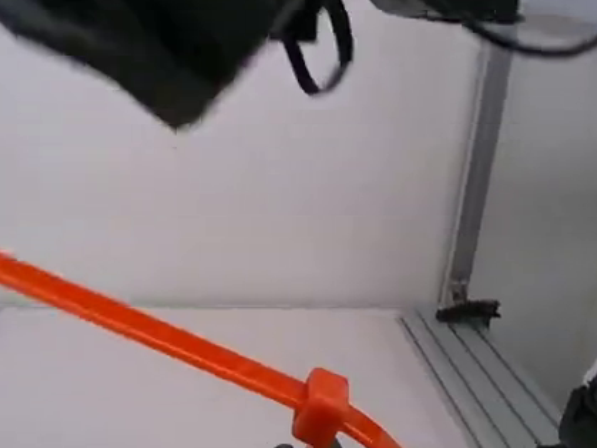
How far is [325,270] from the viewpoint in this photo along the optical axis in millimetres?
983

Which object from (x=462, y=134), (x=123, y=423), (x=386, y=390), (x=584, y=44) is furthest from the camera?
(x=462, y=134)

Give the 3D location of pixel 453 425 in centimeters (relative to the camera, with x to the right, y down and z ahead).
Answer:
(20.2, 26.2, 70.2)

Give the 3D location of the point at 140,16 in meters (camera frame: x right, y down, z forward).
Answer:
(-0.052, -0.067, 0.187)

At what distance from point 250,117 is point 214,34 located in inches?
27.60

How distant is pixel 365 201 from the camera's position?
0.95 meters

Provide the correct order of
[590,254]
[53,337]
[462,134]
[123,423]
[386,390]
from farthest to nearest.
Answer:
[590,254], [462,134], [53,337], [386,390], [123,423]

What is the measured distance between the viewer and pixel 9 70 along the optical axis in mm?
823

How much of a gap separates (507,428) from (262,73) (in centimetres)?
60.4

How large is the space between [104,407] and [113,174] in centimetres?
36.9

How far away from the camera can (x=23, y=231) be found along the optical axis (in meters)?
0.91

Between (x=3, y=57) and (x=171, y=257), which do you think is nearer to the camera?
(x=3, y=57)

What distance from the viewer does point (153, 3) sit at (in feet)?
0.63

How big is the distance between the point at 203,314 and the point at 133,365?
7.31 inches

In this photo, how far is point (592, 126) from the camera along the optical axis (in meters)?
0.94

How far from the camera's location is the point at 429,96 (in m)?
0.90

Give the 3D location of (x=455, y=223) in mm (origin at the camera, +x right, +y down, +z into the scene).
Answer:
(268, 0, 950)

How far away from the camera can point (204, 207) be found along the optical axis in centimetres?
92.5

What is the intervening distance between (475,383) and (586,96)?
51.6cm

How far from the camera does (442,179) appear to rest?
948 millimetres

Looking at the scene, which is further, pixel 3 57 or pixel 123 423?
pixel 3 57

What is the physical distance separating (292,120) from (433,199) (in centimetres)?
27.7

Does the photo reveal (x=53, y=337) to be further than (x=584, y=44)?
Yes
